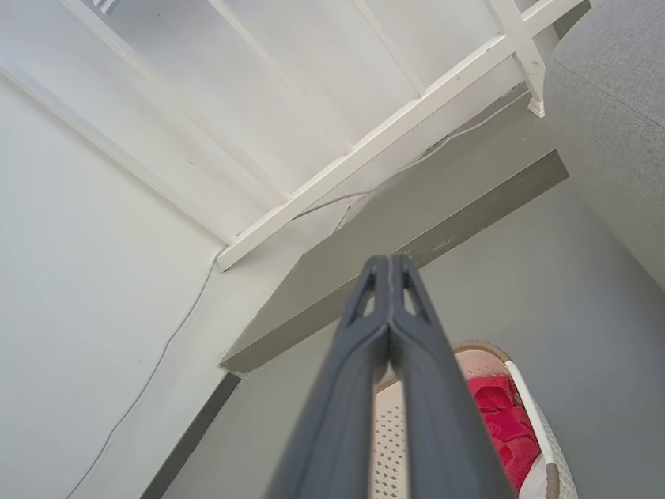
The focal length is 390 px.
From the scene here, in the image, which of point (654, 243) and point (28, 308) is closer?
point (654, 243)

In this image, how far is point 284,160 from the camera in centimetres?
108.4

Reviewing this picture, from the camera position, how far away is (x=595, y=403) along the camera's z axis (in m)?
0.437

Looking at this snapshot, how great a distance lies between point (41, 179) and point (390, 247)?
0.724 metres

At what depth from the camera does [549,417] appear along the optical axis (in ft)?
1.527

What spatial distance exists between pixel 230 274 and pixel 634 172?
3.013 ft

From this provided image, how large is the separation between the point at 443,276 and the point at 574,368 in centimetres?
31.2

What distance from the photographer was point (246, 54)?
94.1cm

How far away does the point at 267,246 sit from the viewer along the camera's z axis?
1.084m

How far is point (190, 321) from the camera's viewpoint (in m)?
1.003

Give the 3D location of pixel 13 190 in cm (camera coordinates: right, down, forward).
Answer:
(-62.3, -11.5, 81.1)

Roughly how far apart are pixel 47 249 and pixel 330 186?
1.955 ft

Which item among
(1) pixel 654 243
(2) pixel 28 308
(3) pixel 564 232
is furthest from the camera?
(2) pixel 28 308

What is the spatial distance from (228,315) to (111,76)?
611mm

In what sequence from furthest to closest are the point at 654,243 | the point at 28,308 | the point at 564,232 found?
the point at 28,308, the point at 564,232, the point at 654,243

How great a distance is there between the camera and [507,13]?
2.106 feet

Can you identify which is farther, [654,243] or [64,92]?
[64,92]

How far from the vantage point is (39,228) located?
2.757ft

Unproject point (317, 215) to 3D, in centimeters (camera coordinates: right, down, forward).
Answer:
(-3.9, -9.8, 113.9)

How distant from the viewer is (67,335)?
0.882 m

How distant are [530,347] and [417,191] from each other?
461 millimetres

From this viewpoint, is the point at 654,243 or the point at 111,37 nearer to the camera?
the point at 654,243

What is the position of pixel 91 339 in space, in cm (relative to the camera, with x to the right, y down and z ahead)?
(-52.1, 19.6, 90.6)
